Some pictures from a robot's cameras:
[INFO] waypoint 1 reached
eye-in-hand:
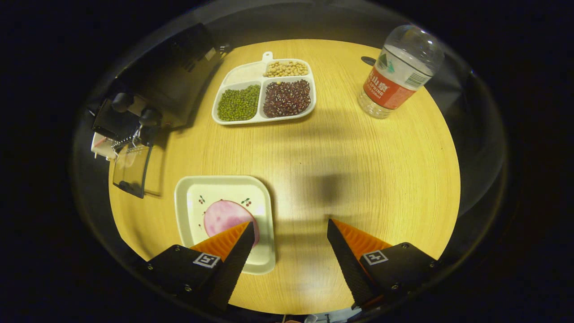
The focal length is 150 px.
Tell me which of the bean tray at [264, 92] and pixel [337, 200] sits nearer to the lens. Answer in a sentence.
It looks like pixel [337, 200] is nearer.
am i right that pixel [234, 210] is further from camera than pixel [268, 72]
no
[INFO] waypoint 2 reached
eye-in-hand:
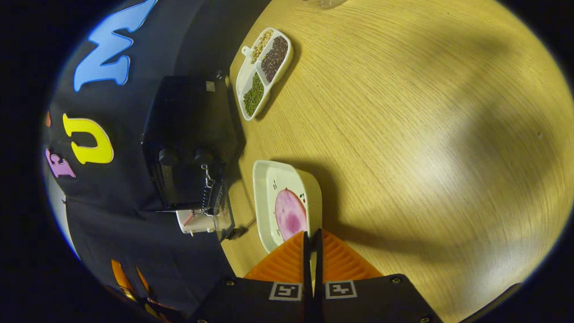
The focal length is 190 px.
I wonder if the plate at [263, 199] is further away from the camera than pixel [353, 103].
yes
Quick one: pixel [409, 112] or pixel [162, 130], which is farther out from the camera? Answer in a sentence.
Pixel [162, 130] is the more distant one.
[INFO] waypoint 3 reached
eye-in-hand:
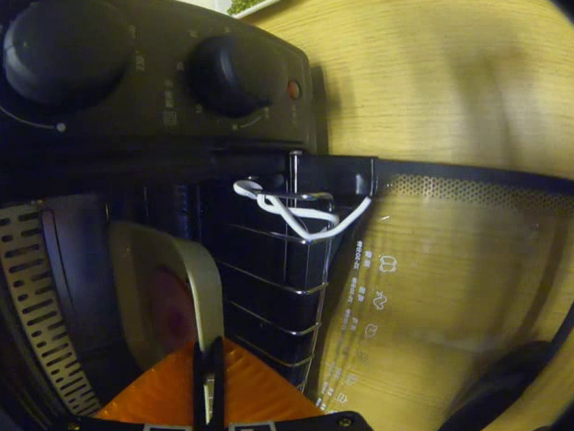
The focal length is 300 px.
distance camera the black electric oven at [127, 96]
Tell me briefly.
Approximately 76 mm.
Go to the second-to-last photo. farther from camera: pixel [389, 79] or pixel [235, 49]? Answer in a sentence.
It's pixel [235, 49].
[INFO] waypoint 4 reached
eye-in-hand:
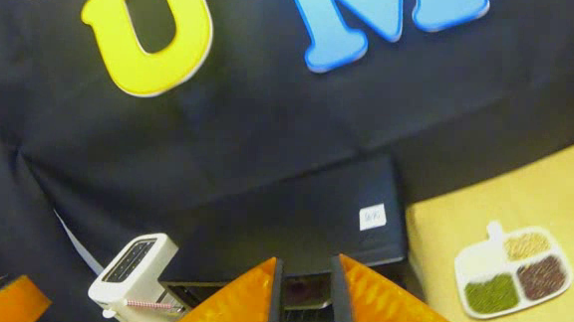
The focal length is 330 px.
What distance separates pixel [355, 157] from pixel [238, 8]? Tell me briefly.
Around 382 mm.
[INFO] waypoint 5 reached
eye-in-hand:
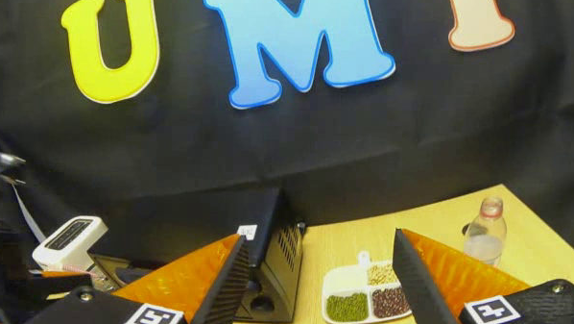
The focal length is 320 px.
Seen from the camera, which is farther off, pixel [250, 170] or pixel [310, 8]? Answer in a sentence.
Pixel [250, 170] is farther.
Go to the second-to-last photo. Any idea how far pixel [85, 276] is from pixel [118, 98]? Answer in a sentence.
It comes to 523 mm.
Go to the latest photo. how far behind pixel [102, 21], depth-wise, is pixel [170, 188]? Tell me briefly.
Roughly 179 mm farther from the camera.
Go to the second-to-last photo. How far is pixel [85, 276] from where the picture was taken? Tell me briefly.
Maybe 655 mm.
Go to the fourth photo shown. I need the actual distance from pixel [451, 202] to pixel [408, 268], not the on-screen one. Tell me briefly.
Roughly 358 mm.
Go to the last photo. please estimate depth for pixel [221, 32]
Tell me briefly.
Approximately 564 mm.
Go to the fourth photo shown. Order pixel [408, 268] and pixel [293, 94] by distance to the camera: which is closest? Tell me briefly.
Pixel [408, 268], I think.
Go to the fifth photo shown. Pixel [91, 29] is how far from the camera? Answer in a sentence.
The camera is 560 mm from pixel [91, 29].
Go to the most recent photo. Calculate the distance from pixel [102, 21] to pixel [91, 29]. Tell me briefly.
~35 mm
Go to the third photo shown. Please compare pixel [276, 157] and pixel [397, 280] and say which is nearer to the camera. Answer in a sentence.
That would be pixel [276, 157].
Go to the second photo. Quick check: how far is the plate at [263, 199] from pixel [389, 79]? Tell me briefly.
223 mm
